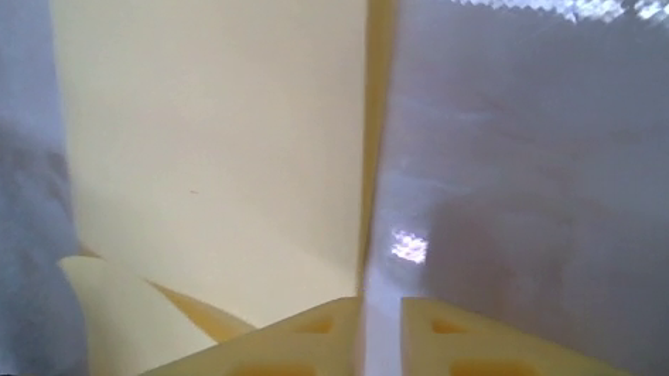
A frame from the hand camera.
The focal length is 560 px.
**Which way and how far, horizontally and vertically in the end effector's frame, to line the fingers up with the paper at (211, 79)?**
Left by 35 millimeters; up by 30 millimeters.

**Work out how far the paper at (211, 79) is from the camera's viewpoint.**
113 millimeters.

